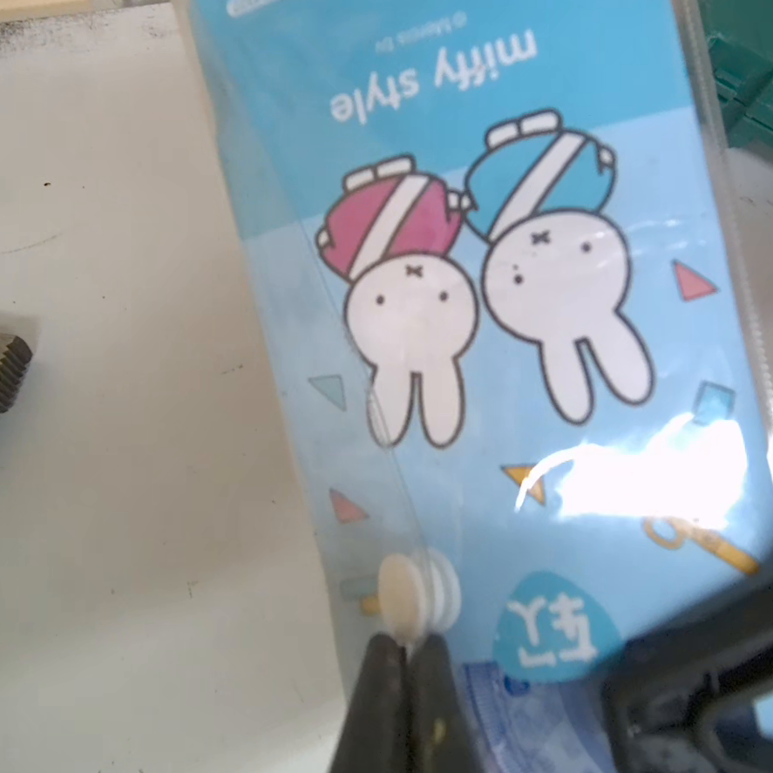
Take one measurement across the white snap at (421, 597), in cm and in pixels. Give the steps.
Actual size ≈ 1.4 cm
Opposite edges: (378, 603), (460, 593)
Apparent size = sqrt((460 - 378)^2 + (603 - 593)^2) = 83 px
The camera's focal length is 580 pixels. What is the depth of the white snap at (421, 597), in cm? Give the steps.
Depth = focal length * actual size / apparent size = 580 * 1.4 / 83 = 9.8 cm
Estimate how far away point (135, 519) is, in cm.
23.4
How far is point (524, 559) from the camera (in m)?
0.099
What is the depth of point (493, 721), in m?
0.102
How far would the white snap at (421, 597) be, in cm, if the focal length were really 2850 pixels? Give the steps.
Depth = focal length * actual size / apparent size = 2850 * 1.4 / 83 = 48.1 cm
